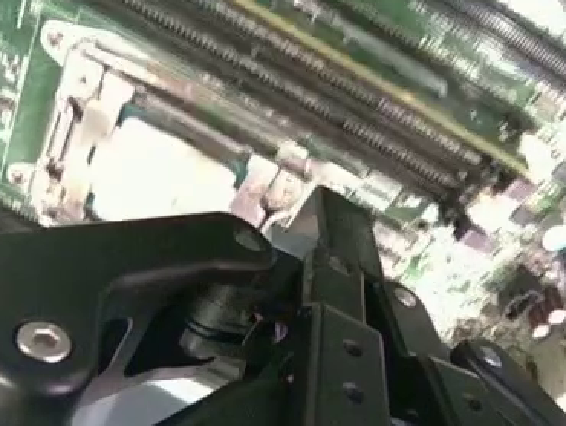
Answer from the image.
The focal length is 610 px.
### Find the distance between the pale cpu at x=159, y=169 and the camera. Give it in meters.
0.196 meters or so.

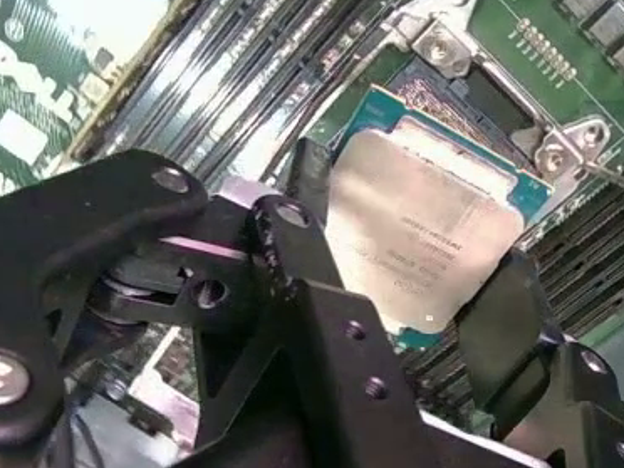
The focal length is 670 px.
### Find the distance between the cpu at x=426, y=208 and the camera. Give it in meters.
0.143 meters or so.

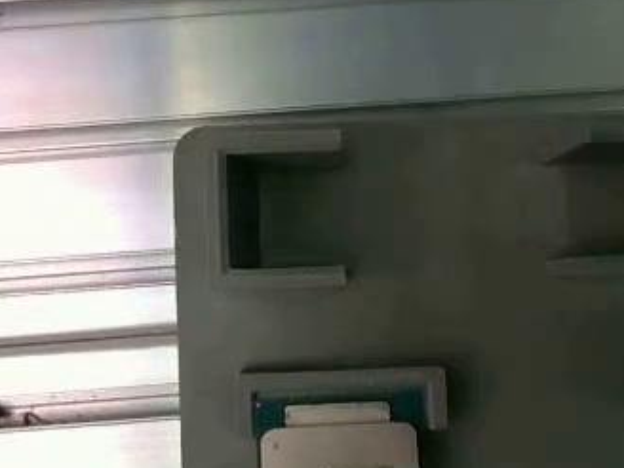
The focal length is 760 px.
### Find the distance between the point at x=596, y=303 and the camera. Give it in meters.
0.218 meters or so.

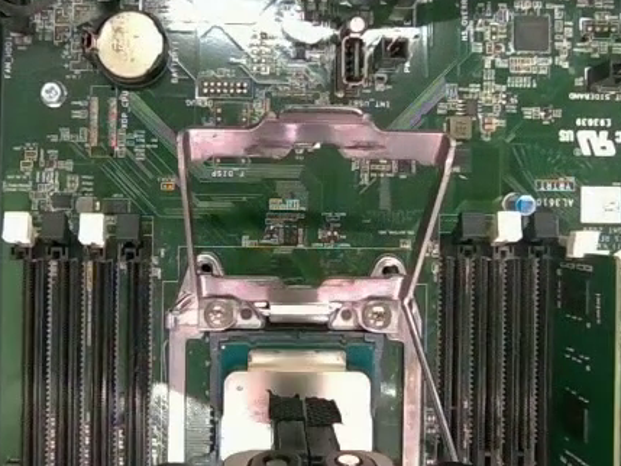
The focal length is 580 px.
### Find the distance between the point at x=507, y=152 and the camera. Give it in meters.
0.181 meters or so.

